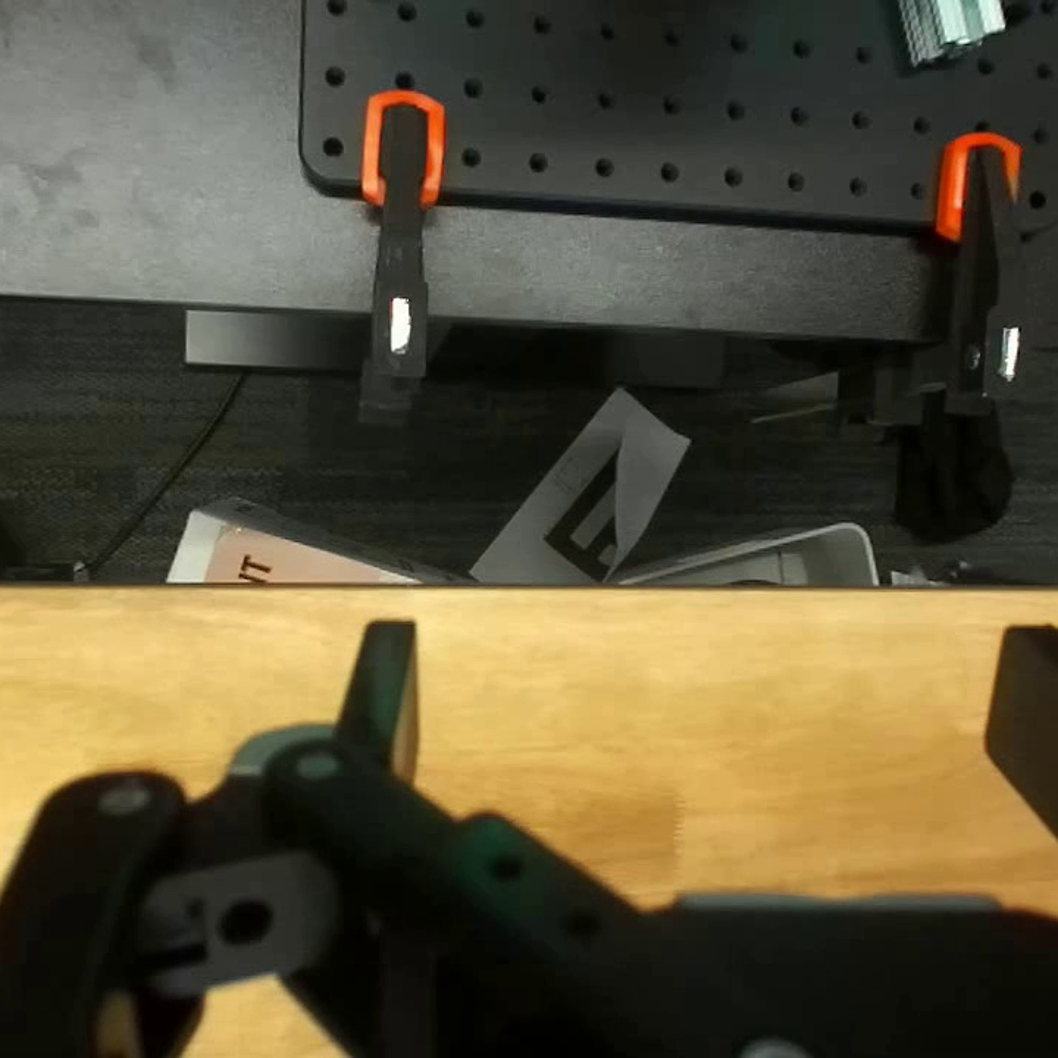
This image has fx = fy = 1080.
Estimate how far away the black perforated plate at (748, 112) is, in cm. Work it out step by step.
Actual size: about 35.5 cm
Opposite edges: (301, 114), (1057, 114)
Size in pixels = 1057 - 301 = 756 px
Distance = focal length * actual size / size in pixels = 1080 * 35.5 / 756 = 50.7 cm
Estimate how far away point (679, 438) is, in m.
1.300
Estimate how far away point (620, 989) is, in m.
0.075
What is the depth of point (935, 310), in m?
0.521
